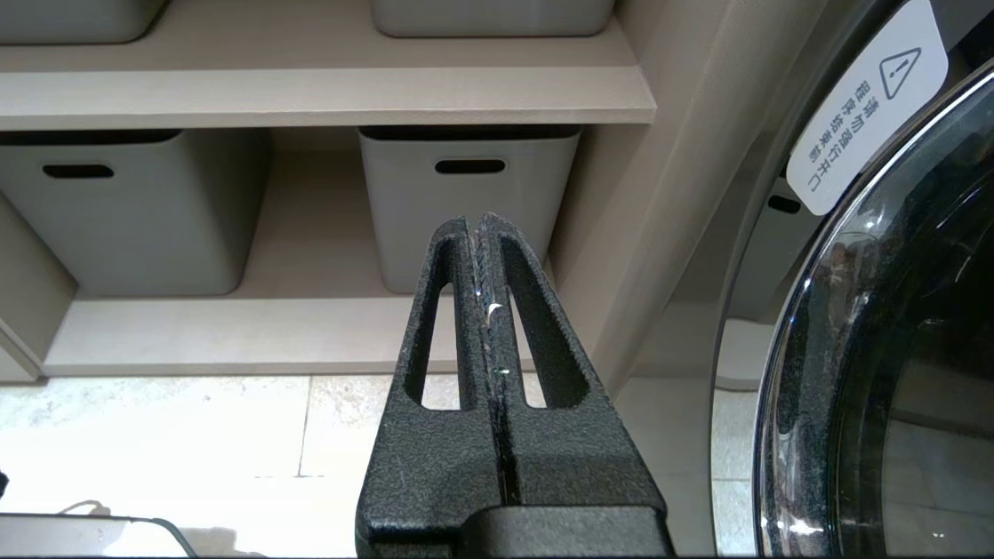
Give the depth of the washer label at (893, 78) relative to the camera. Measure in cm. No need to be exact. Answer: 24 cm from the camera.
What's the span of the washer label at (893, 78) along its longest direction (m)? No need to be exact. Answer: Maybe 0.09 m.
